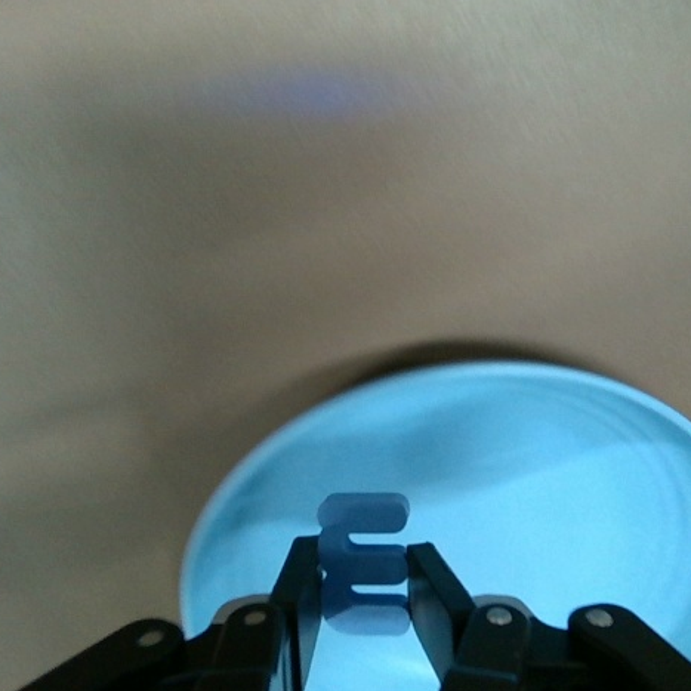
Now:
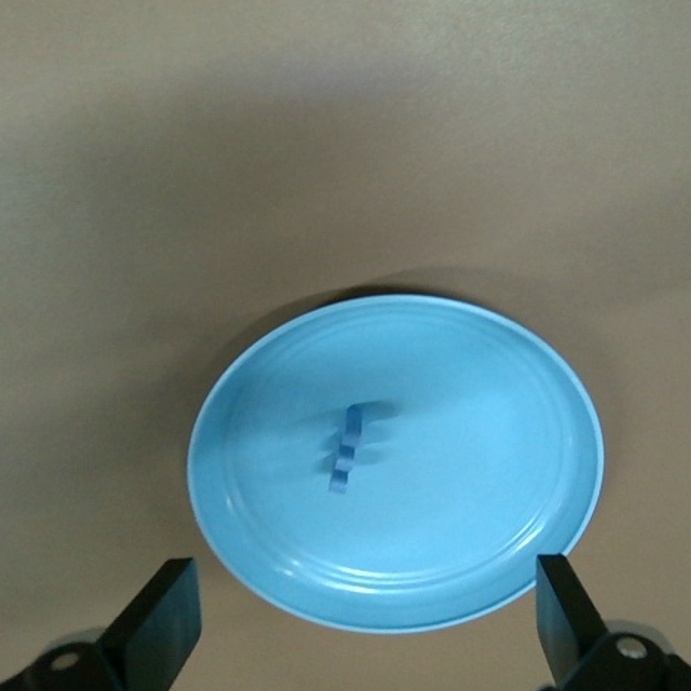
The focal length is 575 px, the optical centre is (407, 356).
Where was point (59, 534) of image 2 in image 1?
[9, 666]
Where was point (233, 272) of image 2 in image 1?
[235, 331]
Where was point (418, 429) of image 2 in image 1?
[487, 529]
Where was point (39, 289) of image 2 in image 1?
out of view
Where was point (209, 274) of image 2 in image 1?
[201, 334]
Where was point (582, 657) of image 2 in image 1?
on the gripper
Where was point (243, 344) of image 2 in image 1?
[251, 425]
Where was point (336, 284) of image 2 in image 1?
[382, 345]
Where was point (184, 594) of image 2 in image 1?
on the gripper
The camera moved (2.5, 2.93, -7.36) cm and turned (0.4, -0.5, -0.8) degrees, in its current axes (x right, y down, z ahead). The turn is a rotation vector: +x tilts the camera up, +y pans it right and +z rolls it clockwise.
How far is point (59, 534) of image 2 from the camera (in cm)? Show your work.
Match in image 1: (9, 666)
Lens distortion: small
Corrected for the turn = (9, 666) rotated by (-0.4, 0.5, 0.8) degrees = (11, 664)
Disparity in y = 664 - 534 = 130 px
Pixels from centre = 664 - 356 = 308 px
Depth = (focal length * move down - pixels from centre * move ahead) / disparity = (575 * 2.93 - 308 * (-7.36)) / 130 = (1684.75 - (-2266.88)) / 130 = 3951.63 / 130 = 30.4 cm
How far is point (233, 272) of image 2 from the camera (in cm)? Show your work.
Match in image 1: (235, 331)
Lens distortion: small
Corrected for the turn = (235, 331) rotated by (-0.4, 0.5, 0.8) degrees = (241, 333)
Disparity in y = 333 - 272 = 61 px
Pixels from centre = 333 - 356 = -23 px
Depth = (focal length * move down - pixels from centre * move ahead) / disparity = (575 * 2.93 - (-23) * (-7.36)) / 61 = (1684.75 - 169.28) / 61 = 1515.47 / 61 = 24.8 cm
